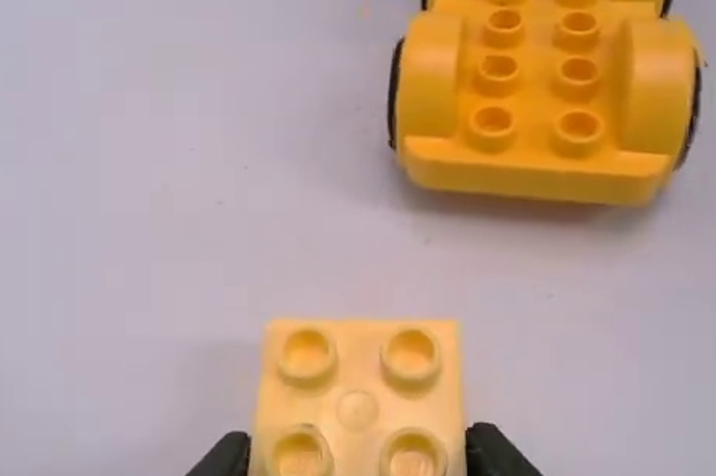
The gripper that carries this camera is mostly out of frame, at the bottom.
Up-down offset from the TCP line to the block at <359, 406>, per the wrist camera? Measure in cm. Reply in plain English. Move 1 centimeter up.
